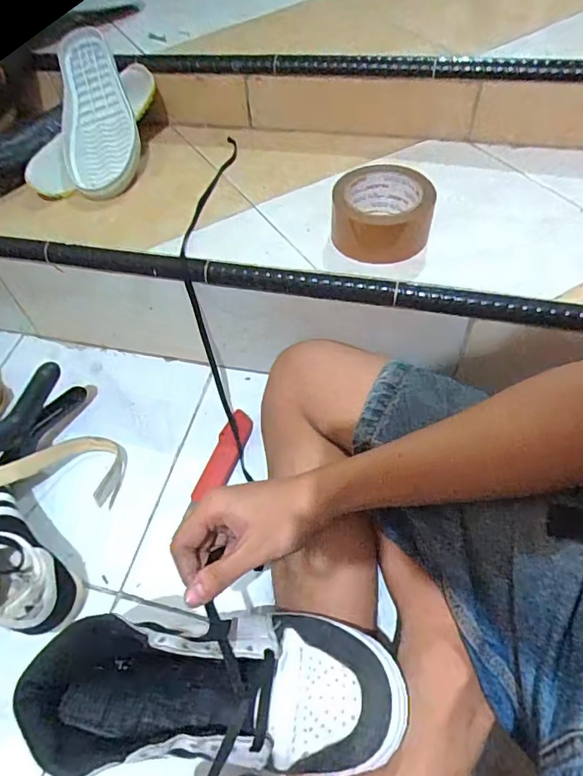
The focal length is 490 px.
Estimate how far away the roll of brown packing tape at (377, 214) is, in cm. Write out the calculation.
Opposite edges: (331, 214), (433, 214)
Actual size ≈ 10.5 cm
Size in pixels = 433 - 331 = 102 px
Depth = focal length · actual size / size in pixels = 490 · 10.5 / 102 = 50.4 cm
